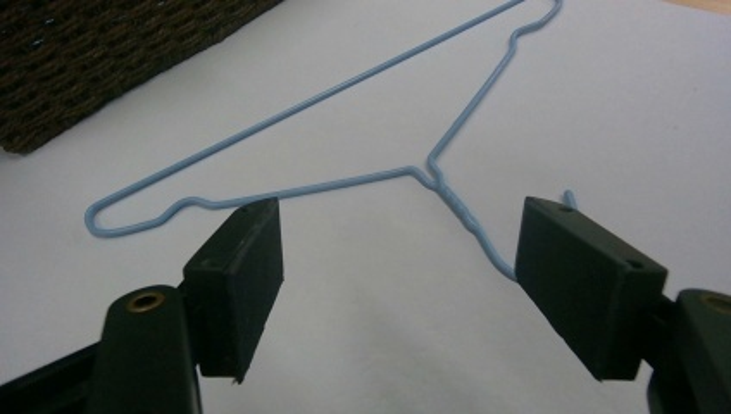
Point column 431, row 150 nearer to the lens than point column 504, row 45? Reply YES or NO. YES
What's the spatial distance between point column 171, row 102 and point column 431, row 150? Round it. 0.22 m
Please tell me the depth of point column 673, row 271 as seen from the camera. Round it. 0.18 m
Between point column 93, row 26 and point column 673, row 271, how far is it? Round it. 0.40 m
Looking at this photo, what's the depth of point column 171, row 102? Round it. 0.31 m
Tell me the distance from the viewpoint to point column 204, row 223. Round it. 0.23 m
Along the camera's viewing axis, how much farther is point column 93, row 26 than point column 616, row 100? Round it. 0.04 m
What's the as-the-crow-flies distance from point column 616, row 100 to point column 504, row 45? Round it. 0.09 m
